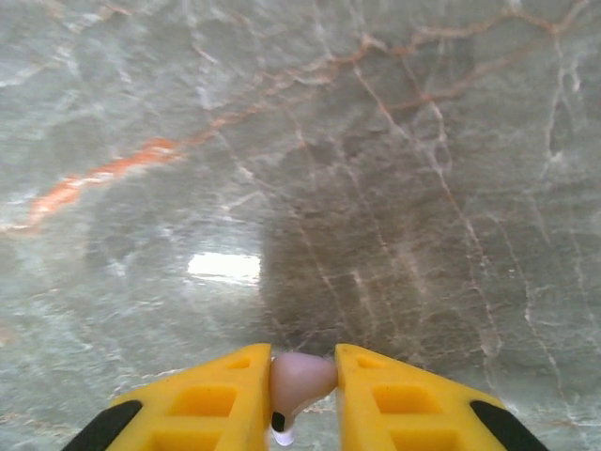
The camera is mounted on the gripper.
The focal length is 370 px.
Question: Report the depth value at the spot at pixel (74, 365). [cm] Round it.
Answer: 12 cm

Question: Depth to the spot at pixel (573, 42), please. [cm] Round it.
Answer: 6 cm

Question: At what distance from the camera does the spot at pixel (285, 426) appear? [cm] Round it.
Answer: 9 cm

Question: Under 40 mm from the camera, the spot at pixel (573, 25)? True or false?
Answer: false

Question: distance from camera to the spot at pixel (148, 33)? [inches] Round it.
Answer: 3 in

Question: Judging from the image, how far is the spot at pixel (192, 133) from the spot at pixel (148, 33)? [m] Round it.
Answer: 0.02 m

